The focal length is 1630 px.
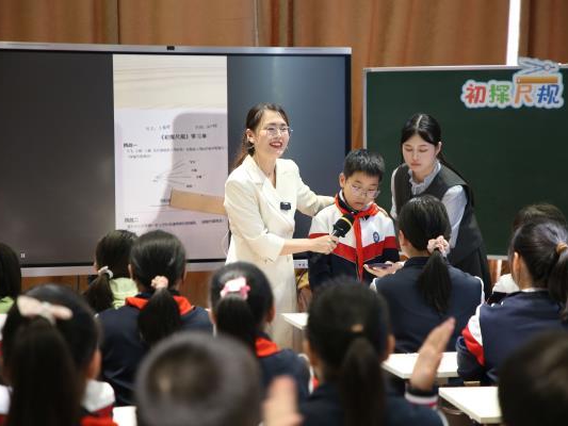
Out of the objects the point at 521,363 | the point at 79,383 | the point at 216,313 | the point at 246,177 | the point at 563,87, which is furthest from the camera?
the point at 563,87

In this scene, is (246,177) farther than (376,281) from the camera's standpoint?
Yes

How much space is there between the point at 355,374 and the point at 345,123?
19.6ft

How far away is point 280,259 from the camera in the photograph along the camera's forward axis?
7.97 meters

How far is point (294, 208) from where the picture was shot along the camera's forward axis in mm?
8109

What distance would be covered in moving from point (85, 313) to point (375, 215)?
4.05 metres

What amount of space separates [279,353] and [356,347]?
1.08m

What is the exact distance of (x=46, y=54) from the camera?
8.56 m

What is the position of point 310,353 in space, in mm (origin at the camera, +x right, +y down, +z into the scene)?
(61, 319, 3705)

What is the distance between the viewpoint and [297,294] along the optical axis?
349 inches

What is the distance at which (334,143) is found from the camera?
30.3 ft

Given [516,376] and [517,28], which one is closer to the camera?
[516,376]

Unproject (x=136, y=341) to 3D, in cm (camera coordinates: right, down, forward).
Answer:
(-48, 42, 527)

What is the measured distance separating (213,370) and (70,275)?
7158 millimetres

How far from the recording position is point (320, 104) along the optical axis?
919 centimetres

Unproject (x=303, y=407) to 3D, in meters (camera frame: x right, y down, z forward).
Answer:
(0.04, 0.40, 3.34)

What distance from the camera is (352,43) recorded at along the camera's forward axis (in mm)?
10514

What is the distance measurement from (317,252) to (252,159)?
1.86ft

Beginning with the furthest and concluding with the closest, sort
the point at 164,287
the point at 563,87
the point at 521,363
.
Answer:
the point at 563,87 → the point at 164,287 → the point at 521,363

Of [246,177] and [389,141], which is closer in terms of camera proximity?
[246,177]

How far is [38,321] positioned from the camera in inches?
137

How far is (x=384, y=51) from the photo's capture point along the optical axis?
34.9 feet

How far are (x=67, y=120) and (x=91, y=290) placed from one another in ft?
9.05
